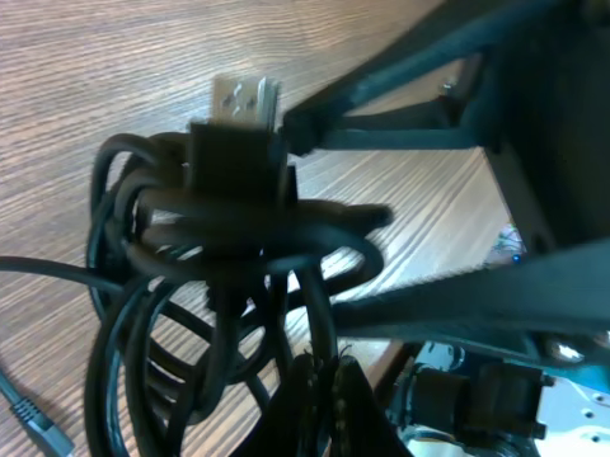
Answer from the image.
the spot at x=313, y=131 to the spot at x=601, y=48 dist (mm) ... 75
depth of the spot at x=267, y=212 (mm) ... 101
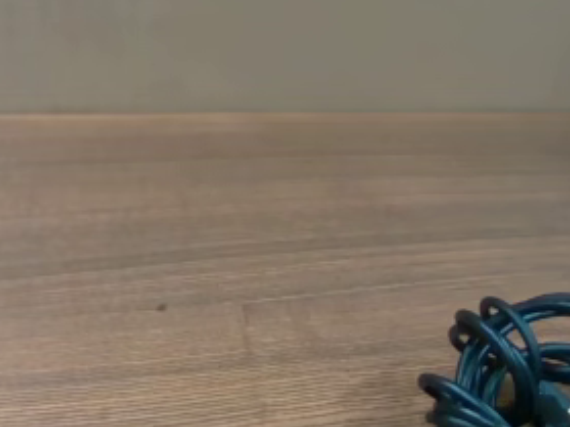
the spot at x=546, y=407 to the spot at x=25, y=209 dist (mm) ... 348
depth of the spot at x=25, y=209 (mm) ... 459
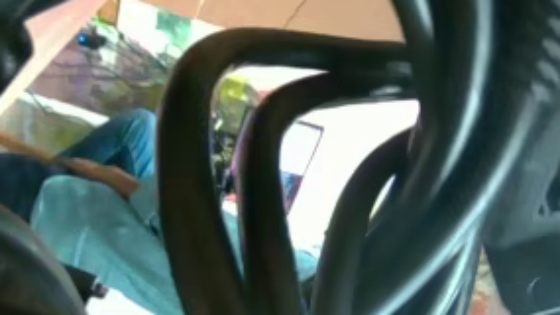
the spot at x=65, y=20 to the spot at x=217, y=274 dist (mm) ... 687
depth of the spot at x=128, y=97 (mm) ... 2505
